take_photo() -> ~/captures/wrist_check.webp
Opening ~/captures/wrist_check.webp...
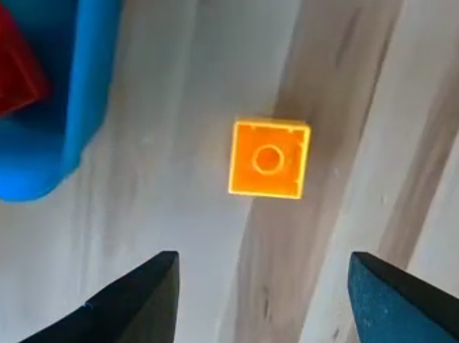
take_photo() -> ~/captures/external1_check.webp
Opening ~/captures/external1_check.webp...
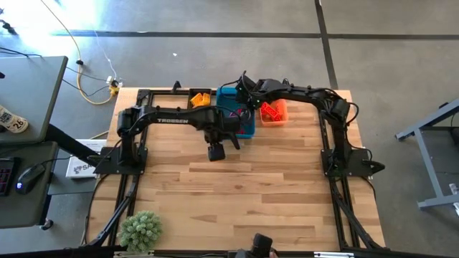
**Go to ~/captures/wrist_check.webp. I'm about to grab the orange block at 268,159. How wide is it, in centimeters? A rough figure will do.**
3

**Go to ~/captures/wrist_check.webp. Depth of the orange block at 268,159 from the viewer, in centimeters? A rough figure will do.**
19

